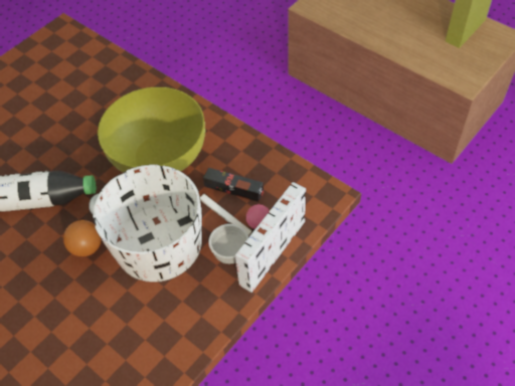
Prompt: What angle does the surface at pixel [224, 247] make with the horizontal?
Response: 0 deg

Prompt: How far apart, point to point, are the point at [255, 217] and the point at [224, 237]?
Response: 0.062 metres

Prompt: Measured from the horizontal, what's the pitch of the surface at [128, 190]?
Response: 85 deg

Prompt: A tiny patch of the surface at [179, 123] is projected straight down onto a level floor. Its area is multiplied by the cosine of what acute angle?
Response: 44 deg

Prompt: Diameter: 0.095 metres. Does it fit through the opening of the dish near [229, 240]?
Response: No

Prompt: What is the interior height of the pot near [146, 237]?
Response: 0.097 metres

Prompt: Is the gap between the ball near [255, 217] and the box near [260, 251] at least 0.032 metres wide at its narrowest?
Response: No

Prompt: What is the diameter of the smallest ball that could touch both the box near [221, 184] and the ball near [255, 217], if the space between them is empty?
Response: 0.022 metres

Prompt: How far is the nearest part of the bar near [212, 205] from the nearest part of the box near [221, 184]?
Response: 0.018 metres

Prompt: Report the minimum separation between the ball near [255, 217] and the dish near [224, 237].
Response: 0.015 metres

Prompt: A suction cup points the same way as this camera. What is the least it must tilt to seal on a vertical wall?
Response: 55 deg

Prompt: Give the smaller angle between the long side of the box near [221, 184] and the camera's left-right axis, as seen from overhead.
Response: 20 deg

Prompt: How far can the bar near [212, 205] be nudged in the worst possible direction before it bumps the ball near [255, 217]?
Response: 0.005 metres

